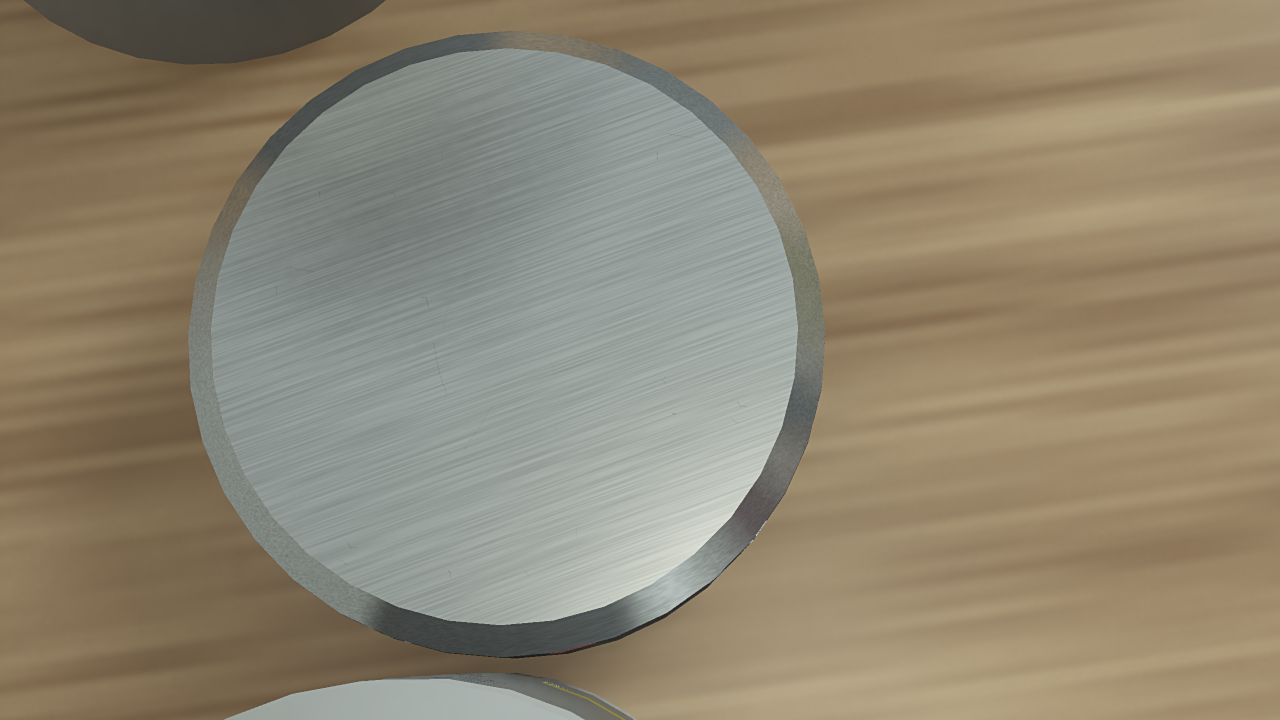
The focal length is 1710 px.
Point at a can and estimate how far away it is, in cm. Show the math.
Position in the image: (507, 344)
Opposite edges: (190, 318), (822, 370)
Size in the image = sqrt((822 - 190)**2 + (370 - 318)**2) = 634 px
Real size ~ 8.4 cm
Distance = focal length * real size / size in the image = 1710 * 8.4 / 634 = 22.7 cm
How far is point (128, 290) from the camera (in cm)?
26.1
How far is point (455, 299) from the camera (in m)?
0.225
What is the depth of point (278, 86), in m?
0.267
